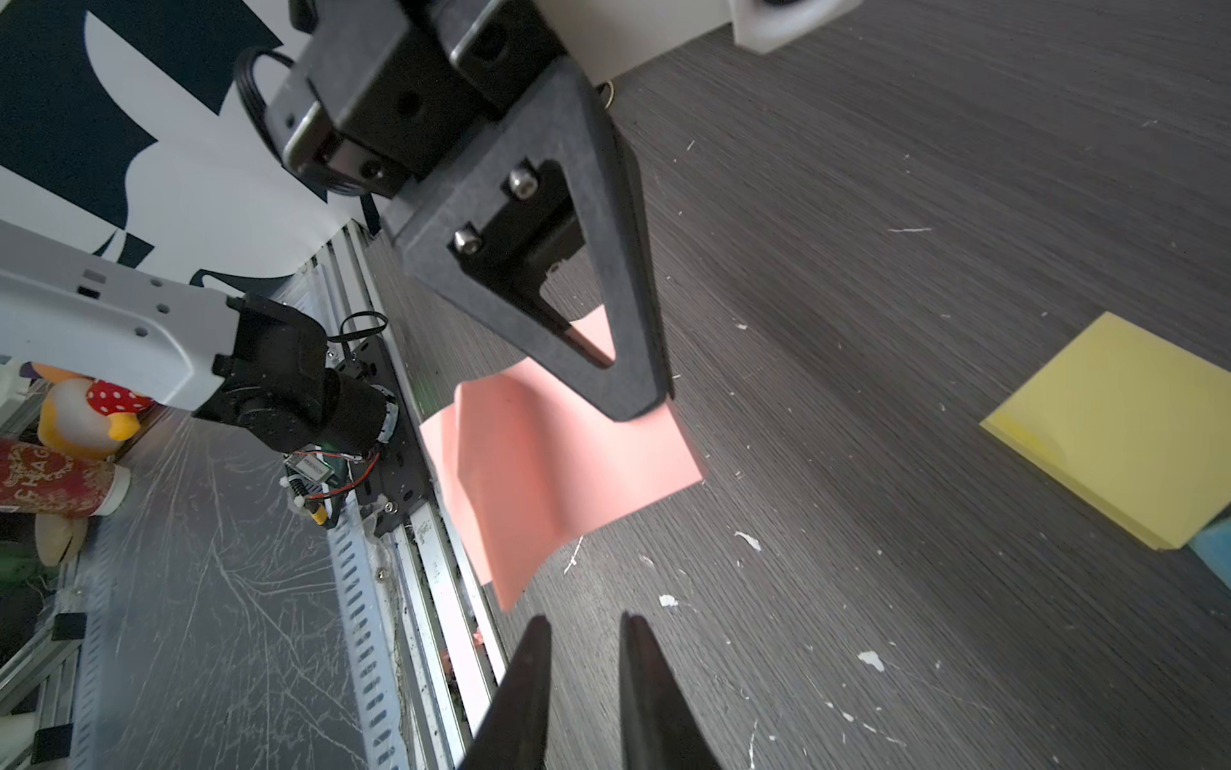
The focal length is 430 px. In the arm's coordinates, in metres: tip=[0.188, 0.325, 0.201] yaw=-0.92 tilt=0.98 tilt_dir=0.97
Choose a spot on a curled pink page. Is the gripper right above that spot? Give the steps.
Curled pink page: pixel (545, 471)
Spot straight below the gripper: (730, 621)
Offset right in the picture: about -0.020 m
Offset up in the picture: about 0.039 m
Picture right, in the arm's axes = (cos(yaw), sin(yaw)) = (cos(-0.92), sin(-0.92)) = (0.606, -0.796)
Picture up, in the arm's axes = (-sin(yaw), cos(yaw)) = (0.796, 0.606)
Move = offset right * picture right + offset up * picture up = -0.020 * (0.606, -0.796) + 0.039 * (0.796, 0.606) = (0.019, 0.040) m
New position = tip + move = (0.188, 0.325) + (0.019, 0.040) = (0.207, 0.365) m
Length of the move = sqrt(0.019^2 + 0.040^2) = 0.044 m
Lined up (within 0.02 m)? 0.044 >= 0.02, so no
